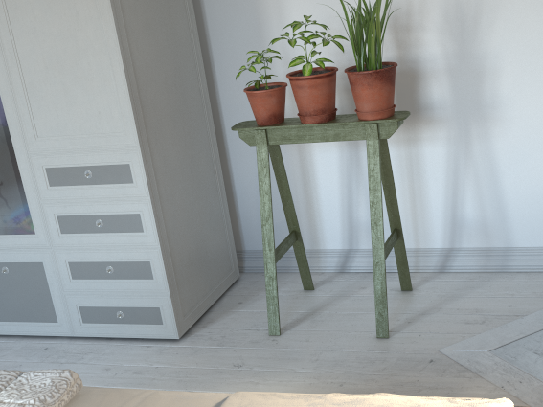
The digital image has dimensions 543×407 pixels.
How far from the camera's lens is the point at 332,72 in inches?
118

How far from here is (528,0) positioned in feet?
10.3

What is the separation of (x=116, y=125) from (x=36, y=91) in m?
0.33

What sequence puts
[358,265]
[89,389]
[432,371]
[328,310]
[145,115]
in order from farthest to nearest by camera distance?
[358,265] > [328,310] > [145,115] > [432,371] > [89,389]

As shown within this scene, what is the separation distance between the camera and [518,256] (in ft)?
11.3

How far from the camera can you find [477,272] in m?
3.50

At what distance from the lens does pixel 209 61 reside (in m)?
3.69

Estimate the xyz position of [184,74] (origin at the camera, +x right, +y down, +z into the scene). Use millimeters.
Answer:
(-342, -510, 3412)

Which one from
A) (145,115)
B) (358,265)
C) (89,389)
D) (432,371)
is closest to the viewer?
(89,389)

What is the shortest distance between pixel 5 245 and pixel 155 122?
82 cm

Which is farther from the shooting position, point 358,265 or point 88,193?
point 358,265

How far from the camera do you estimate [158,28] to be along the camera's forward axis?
127 inches

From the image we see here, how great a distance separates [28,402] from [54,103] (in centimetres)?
163

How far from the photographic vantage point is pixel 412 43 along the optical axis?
11.0 ft

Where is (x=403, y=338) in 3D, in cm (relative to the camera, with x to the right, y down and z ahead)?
(48, 49, 303)

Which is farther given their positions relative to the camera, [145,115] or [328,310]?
[328,310]

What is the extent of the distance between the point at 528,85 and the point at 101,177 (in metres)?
1.66

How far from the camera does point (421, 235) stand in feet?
11.8

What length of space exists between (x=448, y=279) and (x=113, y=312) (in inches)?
53.6

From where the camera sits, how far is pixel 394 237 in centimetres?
323

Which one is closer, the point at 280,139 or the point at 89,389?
the point at 89,389

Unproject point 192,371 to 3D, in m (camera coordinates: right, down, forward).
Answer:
(-0.28, 0.60, 3.05)

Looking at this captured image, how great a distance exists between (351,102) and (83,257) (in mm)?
1241
